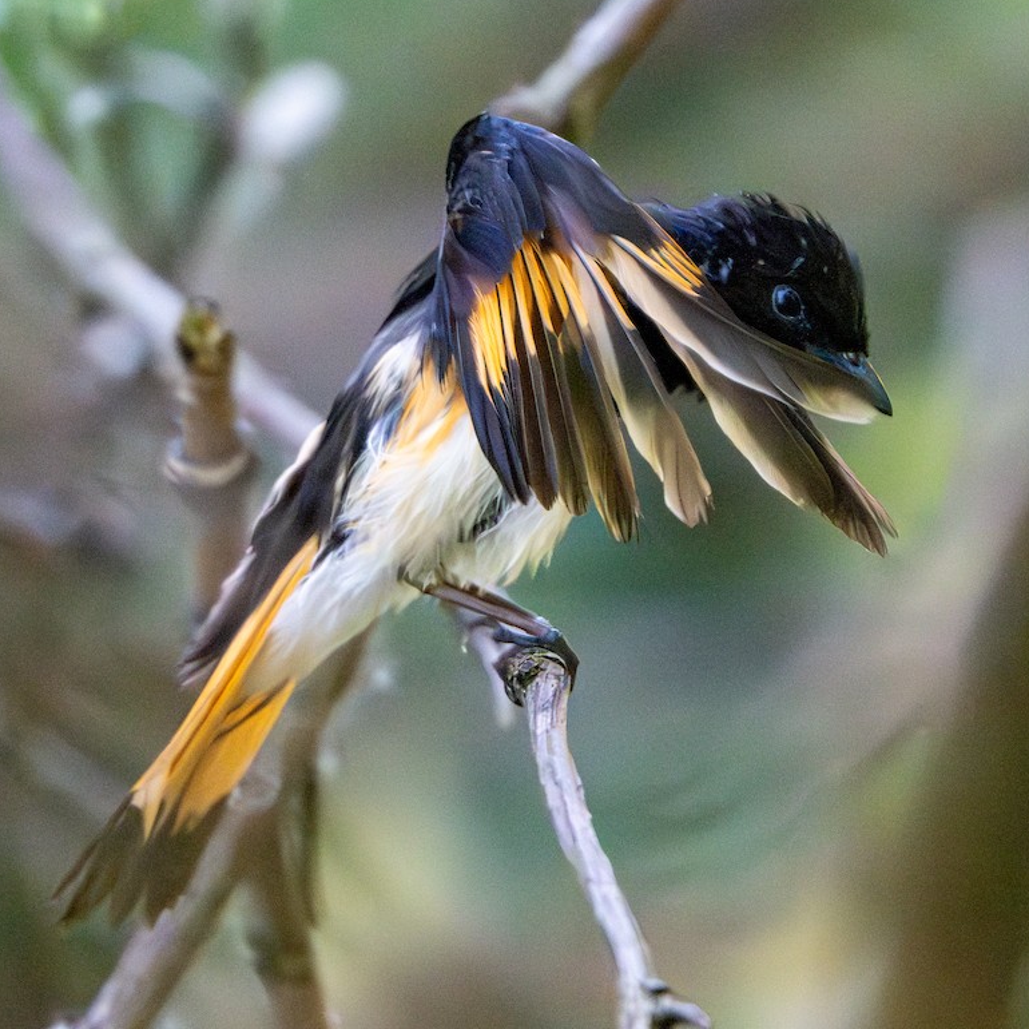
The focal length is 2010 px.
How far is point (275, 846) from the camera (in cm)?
27.7
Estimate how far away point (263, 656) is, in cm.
25.3
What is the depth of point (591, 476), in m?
0.219
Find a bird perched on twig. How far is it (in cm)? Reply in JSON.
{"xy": [505, 443], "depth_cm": 22.2}
